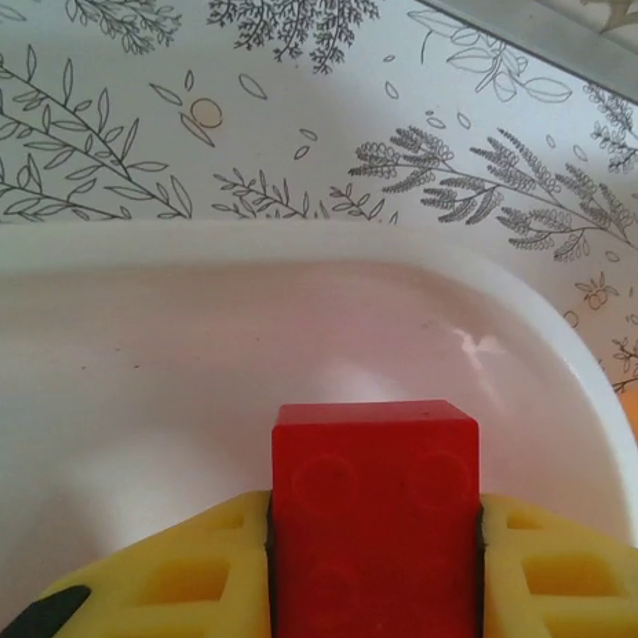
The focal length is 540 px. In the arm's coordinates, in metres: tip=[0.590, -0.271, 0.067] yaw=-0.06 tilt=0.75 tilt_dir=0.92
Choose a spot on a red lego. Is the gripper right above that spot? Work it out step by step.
Red lego: at (375, 471)
Spot straight below the gripper: (374, 523)
Gap right in the image ~ -0.008 m
Gap up in the image ~ 0.011 m
Image right, in the arm's axes = (cos(yaw), sin(yaw)) = (cos(-0.06), sin(-0.06)) = (0.998, -0.060)
Image up, in the arm's axes = (-sin(yaw), cos(yaw)) = (0.060, 0.998)
Move = gap right * image right + gap up * image up = -0.008 * (0.998, -0.060) + 0.011 * (0.060, 0.998) = (-0.007, 0.011) m
Target = tip + move = (0.590, -0.271) + (-0.007, 0.011) = (0.583, -0.260) m
Distance to move = sqrt((-0.007)**2 + 0.011**2) = 0.013 m
Lined up (within 0.02 m)? 0.013 < 0.02, so yes
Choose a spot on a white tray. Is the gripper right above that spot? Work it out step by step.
White tray: at (126, 382)
Spot straight below the gripper: (374, 523)
Gap right in the image ~ -0.040 m
Gap up in the image ~ 0.026 m
Image right, in the arm's axes = (cos(yaw), sin(yaw)) = (cos(-0.06), sin(-0.06)) = (0.998, -0.060)
Image up, in the arm's axes = (-sin(yaw), cos(yaw)) = (0.060, 0.998)
Move = gap right * image right + gap up * image up = -0.040 * (0.998, -0.060) + 0.026 * (0.060, 0.998) = (-0.038, 0.028) m
Target = tip + move = (0.590, -0.271) + (-0.038, 0.028) = (0.552, -0.243) m
Distance to move = sqrt((-0.038)**2 + 0.028**2) = 0.047 m
Lined up (within 0.02 m)? 0.047 >= 0.02, so no
